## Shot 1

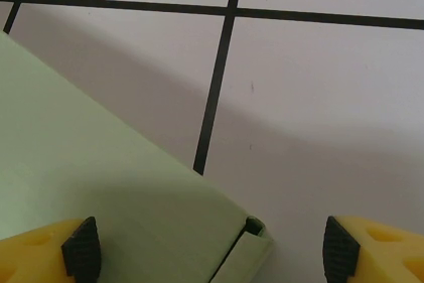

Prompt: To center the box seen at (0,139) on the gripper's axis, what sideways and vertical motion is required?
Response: 6 centimetres left, then 1 centimetre up

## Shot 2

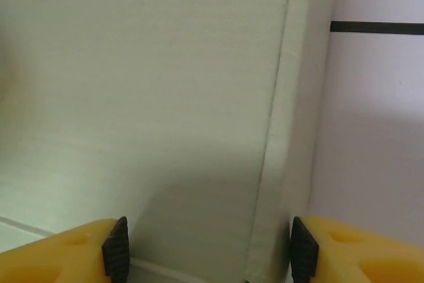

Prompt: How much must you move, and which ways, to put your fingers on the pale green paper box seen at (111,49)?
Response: 3 centimetres left, then 3 centimetres up, then 4 centimetres forward

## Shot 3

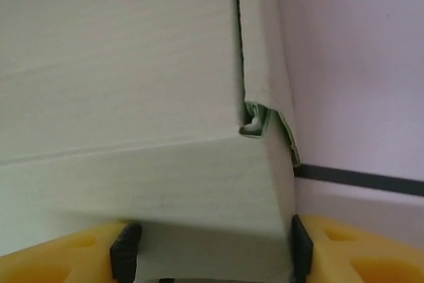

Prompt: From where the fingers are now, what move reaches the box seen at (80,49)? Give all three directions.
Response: 3 centimetres left, then 4 centimetres up, then 3 centimetres forward

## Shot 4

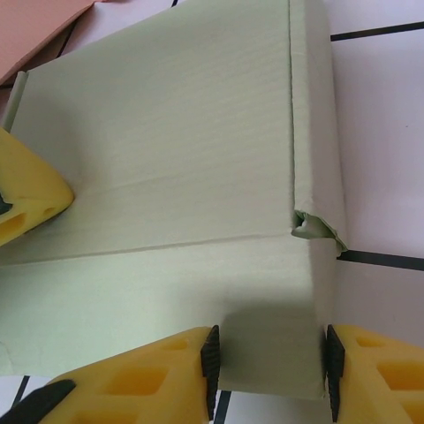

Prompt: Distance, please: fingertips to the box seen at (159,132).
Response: 8 centimetres

